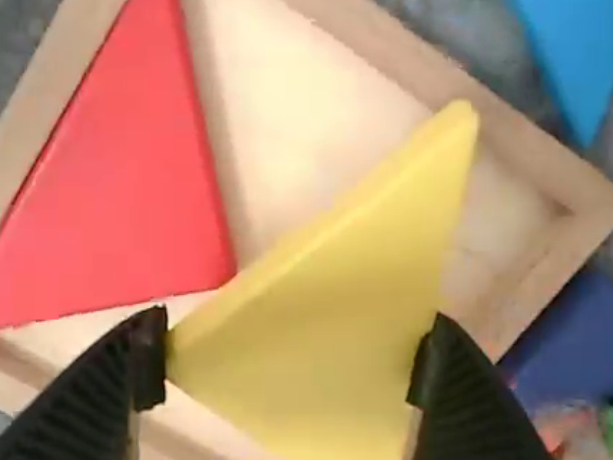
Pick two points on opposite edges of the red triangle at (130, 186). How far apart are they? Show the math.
Physical size ≈ 4.5 cm
Edges: (49, 141), (230, 243)
Size in pixels = √((230 - 49)² + (243 - 141)²) = 208 px
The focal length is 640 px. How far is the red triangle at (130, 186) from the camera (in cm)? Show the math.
Distance from the camera = focal length × physical size / size in pixels = 640 × 4.5 / 208 = 13.8 cm
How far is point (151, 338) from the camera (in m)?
0.114
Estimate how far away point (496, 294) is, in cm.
15.0
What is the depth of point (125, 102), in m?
0.138
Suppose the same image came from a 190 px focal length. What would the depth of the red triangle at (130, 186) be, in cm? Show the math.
Distance from the camera = focal length × physical size / size in pixels = 190 × 4.5 / 208 = 4.1 cm
